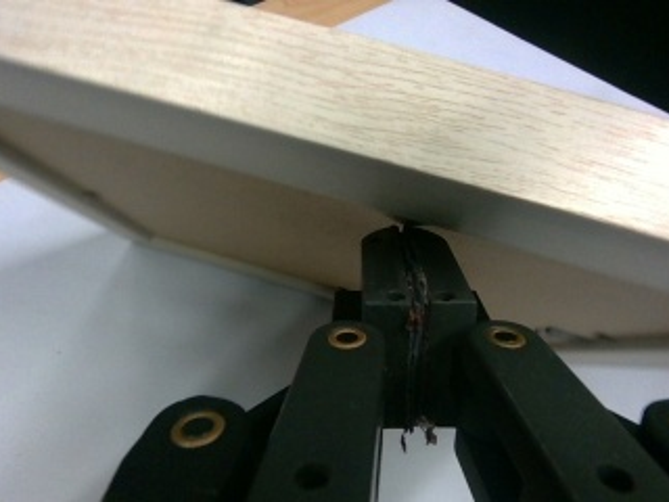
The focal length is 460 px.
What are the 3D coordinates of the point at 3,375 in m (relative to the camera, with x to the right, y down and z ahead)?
(-0.156, 0.059, 0.221)

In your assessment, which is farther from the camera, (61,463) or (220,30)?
(61,463)

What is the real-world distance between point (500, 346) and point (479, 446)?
17mm

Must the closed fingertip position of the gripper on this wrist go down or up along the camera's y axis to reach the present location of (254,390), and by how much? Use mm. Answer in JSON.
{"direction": "down", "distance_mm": 61}

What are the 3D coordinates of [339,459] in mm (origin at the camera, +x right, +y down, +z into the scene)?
(1, 23, 50)

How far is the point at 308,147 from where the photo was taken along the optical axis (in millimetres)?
80

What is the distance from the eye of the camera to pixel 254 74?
3.21 inches

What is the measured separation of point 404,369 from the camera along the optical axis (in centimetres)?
8.2

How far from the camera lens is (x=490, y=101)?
81mm

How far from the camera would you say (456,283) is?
0.276 feet

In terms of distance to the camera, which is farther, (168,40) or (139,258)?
(139,258)

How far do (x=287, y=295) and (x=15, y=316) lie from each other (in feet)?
0.451

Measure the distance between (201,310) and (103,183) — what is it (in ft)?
0.283

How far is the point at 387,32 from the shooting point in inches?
17.11

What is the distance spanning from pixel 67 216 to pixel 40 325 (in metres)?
0.072

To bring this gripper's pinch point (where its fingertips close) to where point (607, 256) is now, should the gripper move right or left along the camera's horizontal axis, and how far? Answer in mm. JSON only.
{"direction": "right", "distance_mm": 48}

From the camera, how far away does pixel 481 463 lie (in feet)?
0.228

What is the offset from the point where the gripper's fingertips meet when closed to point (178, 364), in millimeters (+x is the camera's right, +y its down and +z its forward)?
(-93, 49, 117)

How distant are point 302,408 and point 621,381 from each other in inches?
9.96

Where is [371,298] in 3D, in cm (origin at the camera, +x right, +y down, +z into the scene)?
(0.7, 0.8, 8.2)

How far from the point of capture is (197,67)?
8.2 cm

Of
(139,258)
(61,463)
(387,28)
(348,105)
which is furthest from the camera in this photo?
(387,28)

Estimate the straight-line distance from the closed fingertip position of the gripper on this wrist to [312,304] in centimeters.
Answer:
14.7

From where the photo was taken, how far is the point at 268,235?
0.195 metres

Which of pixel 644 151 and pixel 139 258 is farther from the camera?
pixel 139 258

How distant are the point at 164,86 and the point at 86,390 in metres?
0.189

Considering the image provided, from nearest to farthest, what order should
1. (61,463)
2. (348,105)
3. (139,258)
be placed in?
(348,105) → (61,463) → (139,258)
